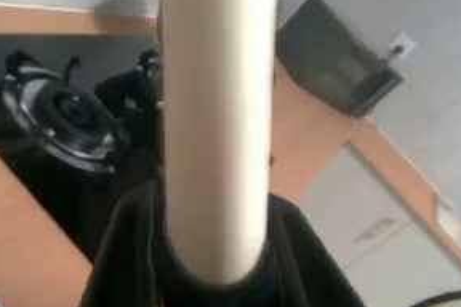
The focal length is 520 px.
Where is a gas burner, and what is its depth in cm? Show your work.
Position in the image: (60, 114)
Edge pixels: (9, 56), (114, 156)
Apparent size = √((114 − 9)² + (156 − 56)²) = 145 px
Actual size ≈ 19.1 cm
Depth = focal length × actual size / apparent size = 520 × 19.1 / 145 = 68.5 cm
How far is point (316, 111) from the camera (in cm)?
137.9
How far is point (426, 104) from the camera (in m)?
1.54
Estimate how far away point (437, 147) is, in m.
1.56
